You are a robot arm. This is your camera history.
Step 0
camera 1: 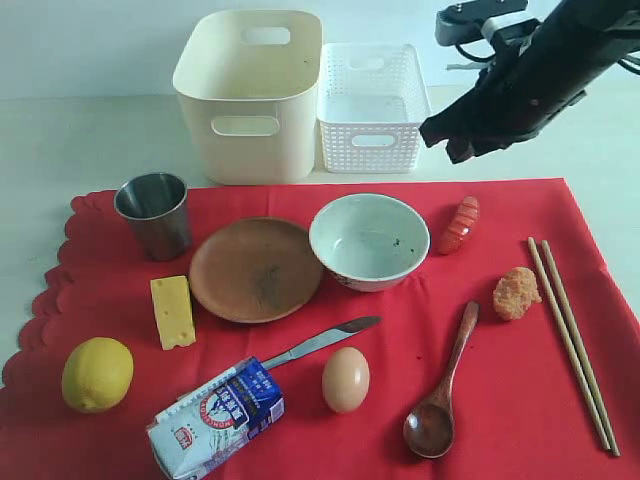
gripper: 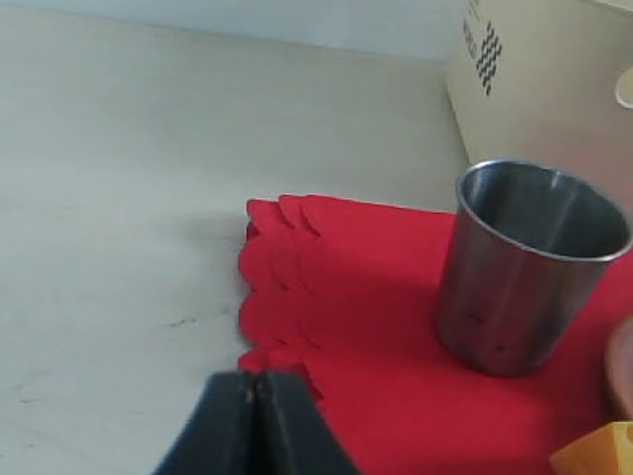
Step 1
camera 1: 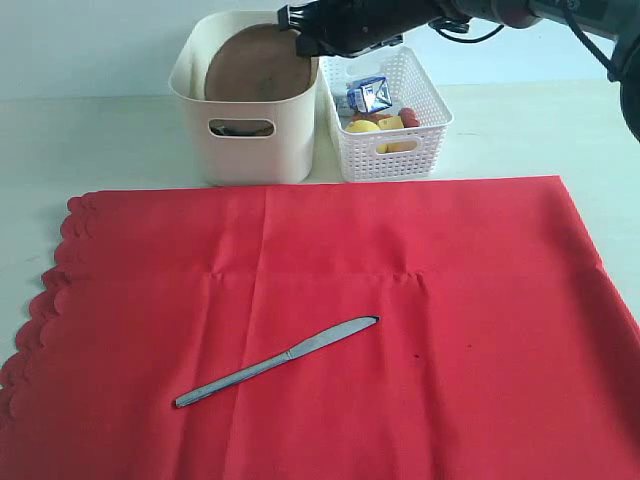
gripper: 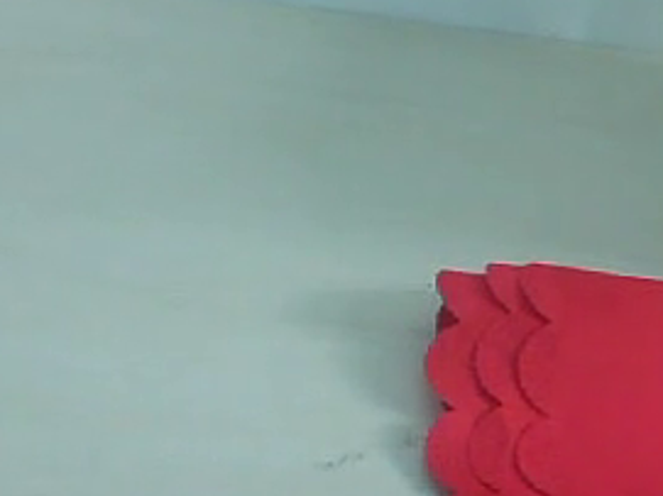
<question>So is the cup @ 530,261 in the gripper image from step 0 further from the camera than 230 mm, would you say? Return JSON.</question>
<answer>{"result": true}</answer>
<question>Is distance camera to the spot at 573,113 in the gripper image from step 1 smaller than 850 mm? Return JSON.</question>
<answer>{"result": true}</answer>
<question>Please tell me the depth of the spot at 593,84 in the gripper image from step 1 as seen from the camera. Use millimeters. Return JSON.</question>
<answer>{"result_mm": 613}</answer>
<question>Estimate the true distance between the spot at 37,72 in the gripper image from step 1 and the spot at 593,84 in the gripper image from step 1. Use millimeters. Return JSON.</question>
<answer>{"result_mm": 270}</answer>
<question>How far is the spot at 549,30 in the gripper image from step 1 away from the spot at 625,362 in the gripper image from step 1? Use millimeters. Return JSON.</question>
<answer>{"result_mm": 303}</answer>
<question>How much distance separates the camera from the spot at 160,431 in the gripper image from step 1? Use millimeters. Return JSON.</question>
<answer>{"result_mm": 379}</answer>
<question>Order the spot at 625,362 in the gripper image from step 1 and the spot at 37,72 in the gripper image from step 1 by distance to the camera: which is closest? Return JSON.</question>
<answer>{"result": "spot at 625,362 in the gripper image from step 1"}</answer>
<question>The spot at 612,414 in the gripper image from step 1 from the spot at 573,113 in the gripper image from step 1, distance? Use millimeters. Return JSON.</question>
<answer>{"result_mm": 237}</answer>
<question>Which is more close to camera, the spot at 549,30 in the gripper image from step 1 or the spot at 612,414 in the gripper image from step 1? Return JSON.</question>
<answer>{"result": "spot at 612,414 in the gripper image from step 1"}</answer>
